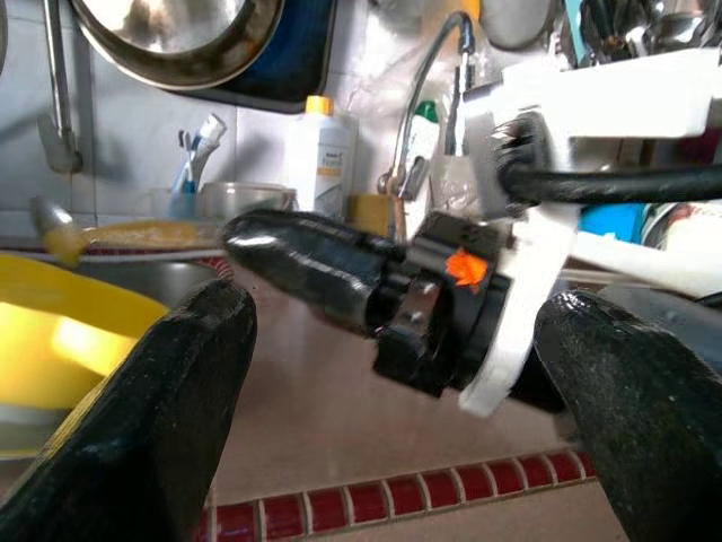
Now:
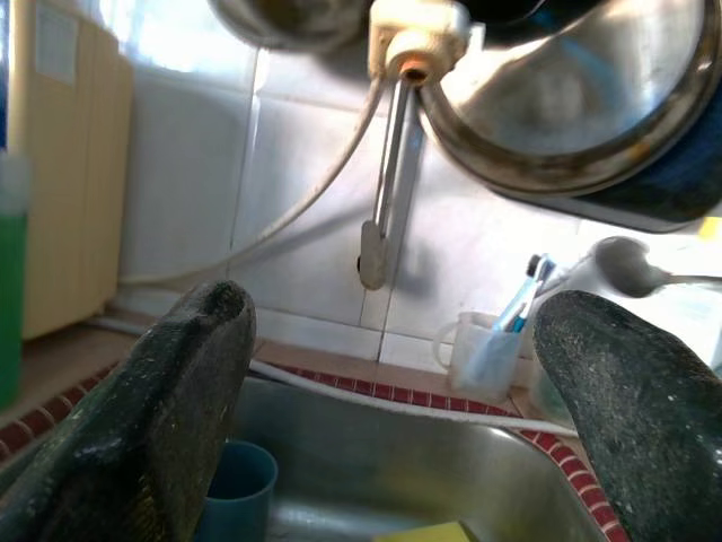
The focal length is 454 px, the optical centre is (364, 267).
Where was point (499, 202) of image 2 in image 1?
[166, 96]
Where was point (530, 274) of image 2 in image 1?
[182, 146]
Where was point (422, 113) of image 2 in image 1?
[80, 22]
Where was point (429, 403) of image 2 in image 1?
[131, 253]
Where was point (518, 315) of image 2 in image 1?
[186, 180]
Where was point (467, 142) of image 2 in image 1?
[115, 45]
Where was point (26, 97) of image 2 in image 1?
out of view
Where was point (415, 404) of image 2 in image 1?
[118, 255]
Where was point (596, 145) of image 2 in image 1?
[208, 44]
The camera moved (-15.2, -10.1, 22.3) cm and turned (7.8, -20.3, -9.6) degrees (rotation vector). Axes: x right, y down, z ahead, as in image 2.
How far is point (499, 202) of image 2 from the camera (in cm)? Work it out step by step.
Match in image 1: (166, 96)
Lens distortion: small
With the camera's turn undone = (166, 96) rotated by (-7.8, 20.3, 9.6) degrees = (364, 159)
Shift in x = 364 − 499 = -135 px
Pixels from centre = 364 − 364 = 0 px
Depth = (focal length × move right − pixels from centre × move ahead) ÷ shift = (454 × (-15.2) − 0 × 22.3) ÷ (-135) = (-6900.8 − 0) ÷ (-135) = -6900.8 ÷ (-135) = 51.1 cm
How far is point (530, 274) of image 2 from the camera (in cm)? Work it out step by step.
Match in image 1: (182, 146)
Lens distortion: small
With the camera's turn undone = (182, 146) rotated by (-7.8, 20.3, 9.6) degrees = (369, 203)
Shift in x = 369 − 530 = -161 px
Pixels from centre = 369 − 364 = 5 px
Depth = (focal length × move right − pixels from centre × move ahead) ÷ shift = (454 × (-15.2) − 5 × 22.3) ÷ (-161) = (-6900.8 − 111.5) ÷ (-161) = -7012.3 ÷ (-161) = 43.6 cm
